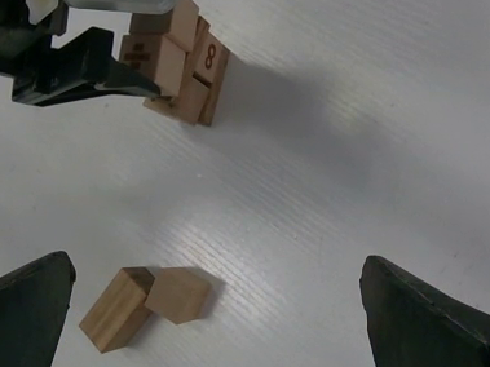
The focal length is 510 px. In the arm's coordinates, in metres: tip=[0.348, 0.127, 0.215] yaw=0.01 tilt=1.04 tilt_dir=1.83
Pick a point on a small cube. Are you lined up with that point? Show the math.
Small cube: at (151, 56)
Where the gripper would land if lowered vertically: (349, 264)
Error right in the picture ~ -0.094 m
Error up in the picture ~ 0.122 m
Picture right, in the arm's axes = (cos(yaw), sin(yaw)) = (cos(0.01), sin(0.01)) = (1.000, 0.010)
Picture up, in the arm's axes = (-sin(yaw), cos(yaw)) = (-0.010, 1.000)
Move = error right * picture right + error up * picture up = -0.094 * (1.000, 0.010) + 0.122 * (-0.010, 1.000) = (-0.095, 0.121) m
Goal = tip + move = (0.348, 0.127) + (-0.095, 0.121) = (0.253, 0.248) m
Distance to move = sqrt((-0.095)**2 + 0.121**2) = 0.154 m
Lined up (within 0.02 m)? 0.154 >= 0.02, so no
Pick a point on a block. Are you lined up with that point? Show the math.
Block: at (117, 315)
Where the gripper would land if lowered vertically: (349, 264)
Error right in the picture ~ -0.161 m
Error up in the picture ~ -0.037 m
Picture right, in the arm's axes = (cos(yaw), sin(yaw)) = (cos(0.01), sin(0.01)) = (1.000, 0.010)
Picture up, in the arm's axes = (-sin(yaw), cos(yaw)) = (-0.010, 1.000)
Move = error right * picture right + error up * picture up = -0.161 * (1.000, 0.010) + (-0.037) * (-0.010, 1.000) = (-0.161, -0.039) m
Goal = tip + move = (0.348, 0.127) + (-0.161, -0.039) = (0.187, 0.088) m
Distance to move = sqrt((-0.161)**2 + (-0.039)**2) = 0.166 m
Lined up (within 0.02 m)? 0.166 >= 0.02, so no
